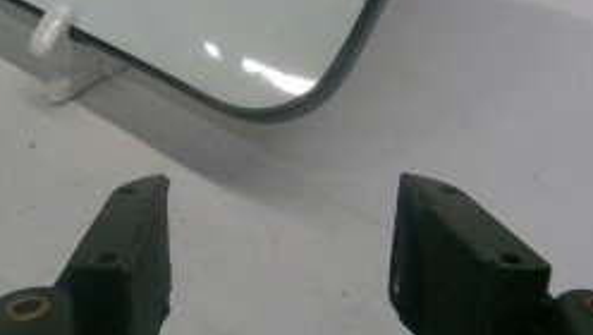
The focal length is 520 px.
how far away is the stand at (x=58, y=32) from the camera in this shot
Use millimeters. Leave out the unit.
195

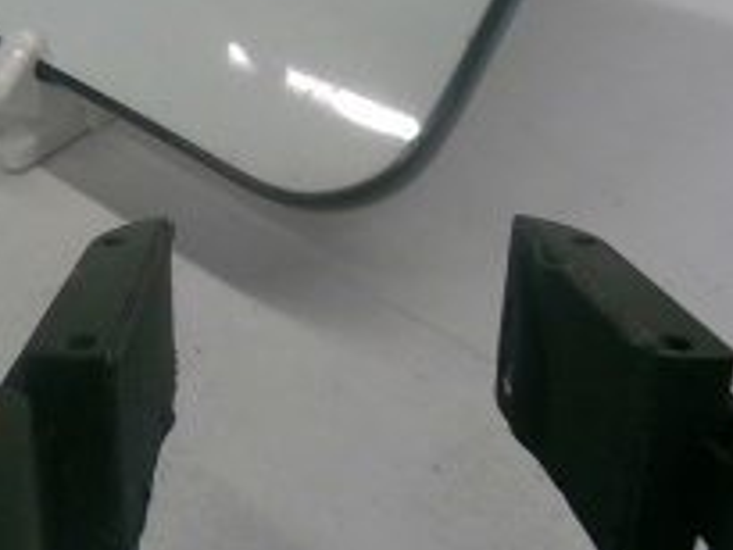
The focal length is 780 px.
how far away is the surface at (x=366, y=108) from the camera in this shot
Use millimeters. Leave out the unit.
173

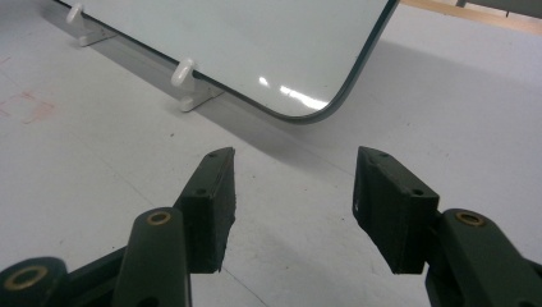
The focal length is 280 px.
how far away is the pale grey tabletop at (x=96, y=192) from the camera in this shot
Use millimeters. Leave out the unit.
173

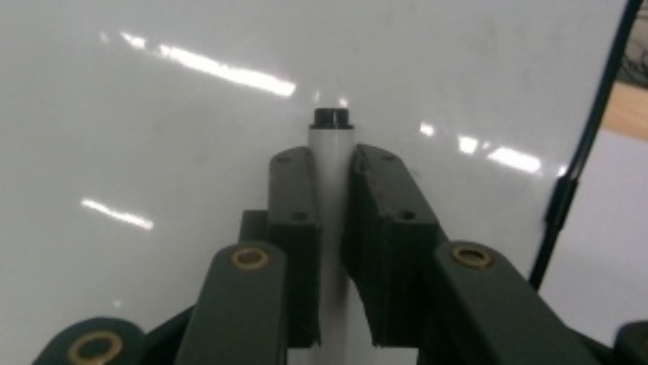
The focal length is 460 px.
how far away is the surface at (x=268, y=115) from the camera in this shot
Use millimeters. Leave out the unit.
119

